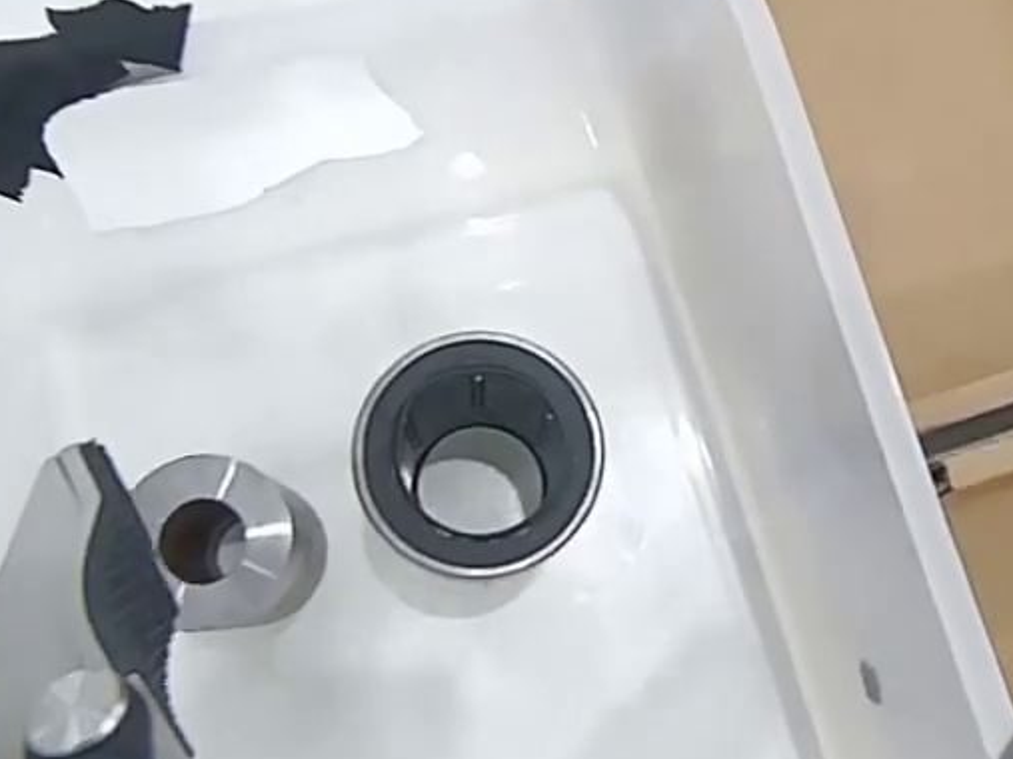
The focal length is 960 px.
(1) Tell me if the metal bushing at (488, 424) would slide into a 0.026 m opening without touching the sides. (yes/no)
Solution: no
(2) depth of the metal bushing at (488, 424)
Tell me briefly.
Solution: The camera is 0.231 m from the metal bushing at (488, 424).
